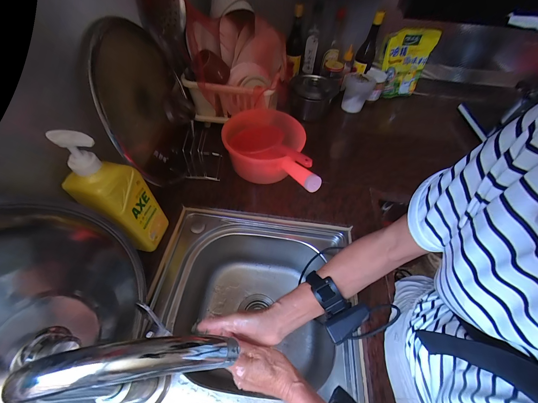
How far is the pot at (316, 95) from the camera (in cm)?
80.4
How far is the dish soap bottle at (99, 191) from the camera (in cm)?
39.5
